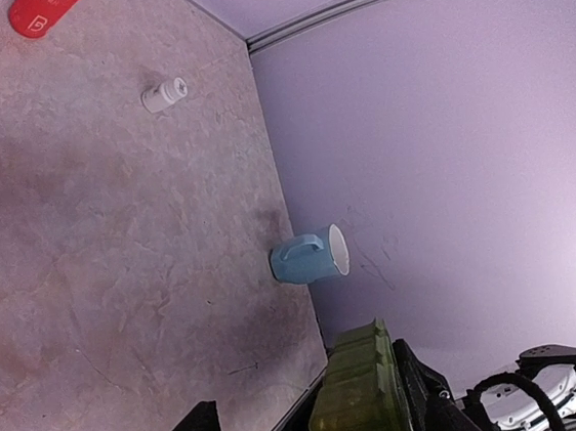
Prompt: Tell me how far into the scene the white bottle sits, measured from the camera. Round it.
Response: 0.37 m.

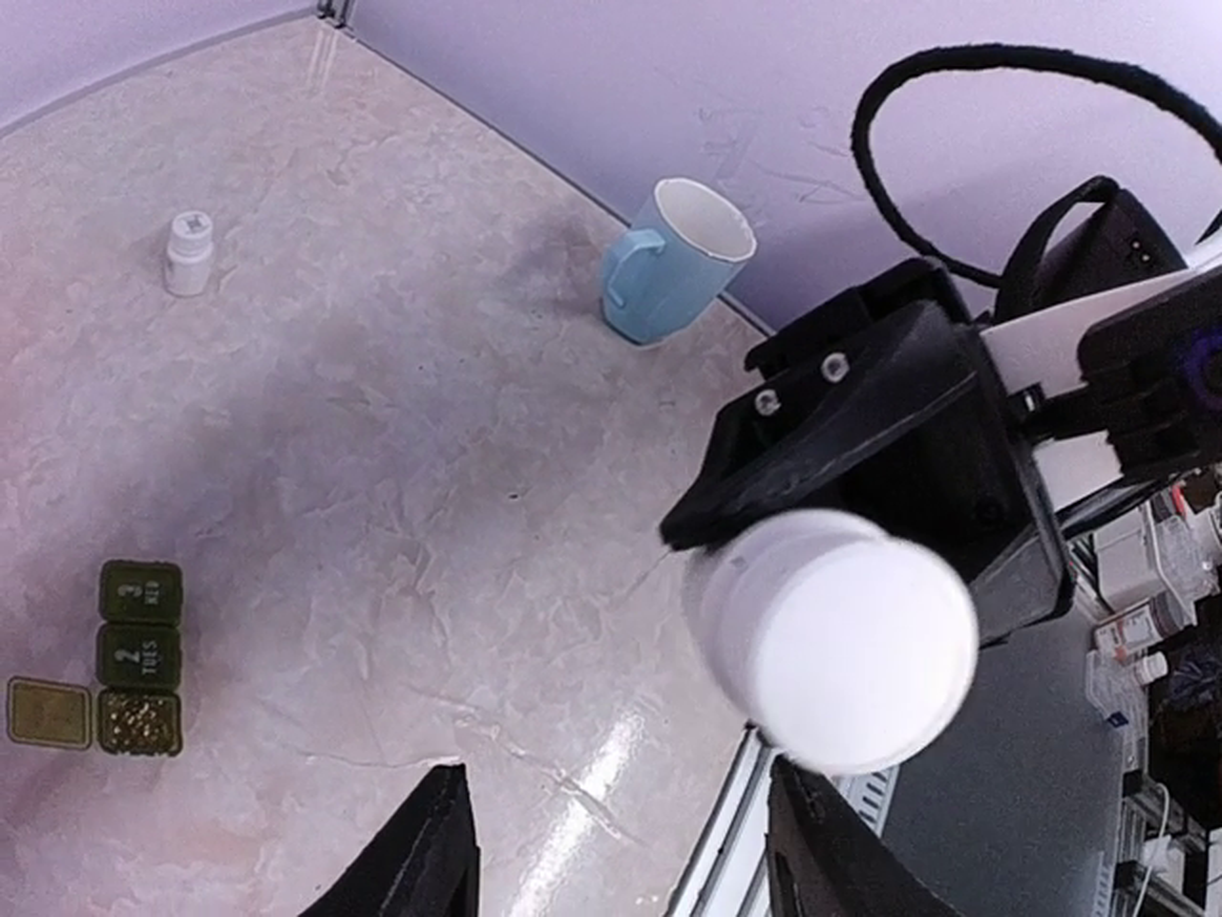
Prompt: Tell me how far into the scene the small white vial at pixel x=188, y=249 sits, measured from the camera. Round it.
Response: 0.33 m.

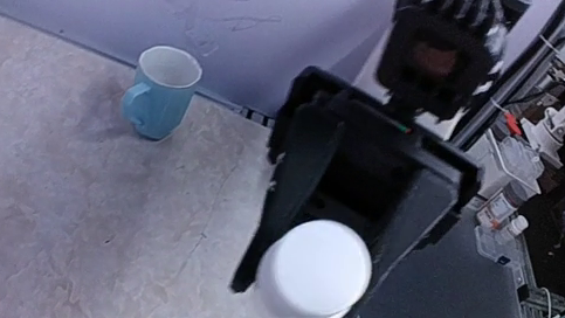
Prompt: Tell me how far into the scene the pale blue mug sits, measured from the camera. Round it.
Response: 0.53 m.

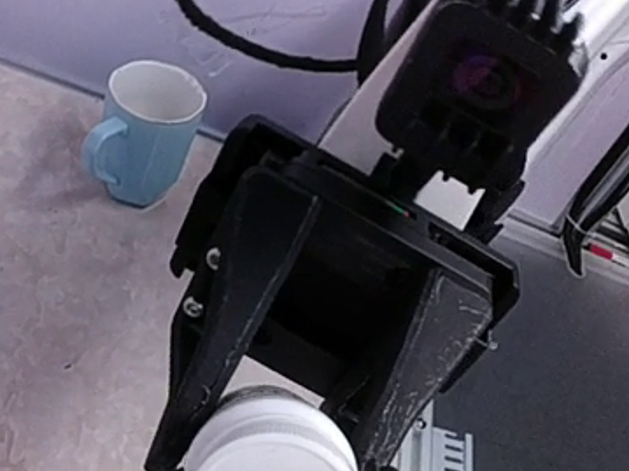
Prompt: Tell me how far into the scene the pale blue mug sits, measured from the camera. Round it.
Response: 0.49 m.

